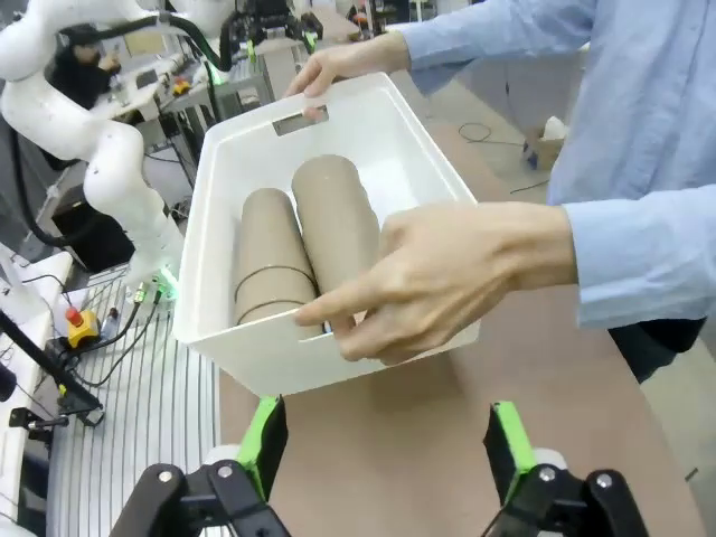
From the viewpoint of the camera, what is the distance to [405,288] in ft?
0.764

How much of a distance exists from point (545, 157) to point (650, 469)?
7.102ft

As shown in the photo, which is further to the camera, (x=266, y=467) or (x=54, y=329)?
(x=54, y=329)

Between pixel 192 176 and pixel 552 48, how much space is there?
2351mm

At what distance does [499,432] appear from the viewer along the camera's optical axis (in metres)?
0.113

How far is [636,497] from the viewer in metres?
0.369

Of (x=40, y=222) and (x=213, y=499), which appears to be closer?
(x=213, y=499)

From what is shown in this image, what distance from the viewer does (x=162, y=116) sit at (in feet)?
6.545

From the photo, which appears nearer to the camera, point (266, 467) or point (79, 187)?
point (266, 467)

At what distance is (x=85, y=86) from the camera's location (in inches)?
81.47

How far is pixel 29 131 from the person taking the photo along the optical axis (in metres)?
0.522

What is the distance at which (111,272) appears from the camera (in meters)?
1.017

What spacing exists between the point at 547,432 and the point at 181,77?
2595mm

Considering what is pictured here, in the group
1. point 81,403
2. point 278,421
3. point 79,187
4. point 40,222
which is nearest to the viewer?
point 278,421

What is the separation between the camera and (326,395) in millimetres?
548

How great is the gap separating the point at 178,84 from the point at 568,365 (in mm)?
2406

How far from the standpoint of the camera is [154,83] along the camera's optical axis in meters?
2.140

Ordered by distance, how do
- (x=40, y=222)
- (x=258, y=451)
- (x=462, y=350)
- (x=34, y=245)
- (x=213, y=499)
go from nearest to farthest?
1. (x=213, y=499)
2. (x=258, y=451)
3. (x=462, y=350)
4. (x=34, y=245)
5. (x=40, y=222)

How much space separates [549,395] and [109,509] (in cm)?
78.9

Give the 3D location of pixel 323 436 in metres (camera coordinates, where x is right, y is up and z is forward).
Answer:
(-0.043, -0.202, 0.507)

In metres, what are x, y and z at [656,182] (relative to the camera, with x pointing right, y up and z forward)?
(0.372, 0.127, 0.387)

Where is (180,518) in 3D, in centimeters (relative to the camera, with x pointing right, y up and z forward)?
(-4.5, -6.0, 8.4)

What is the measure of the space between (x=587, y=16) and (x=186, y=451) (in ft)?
3.179
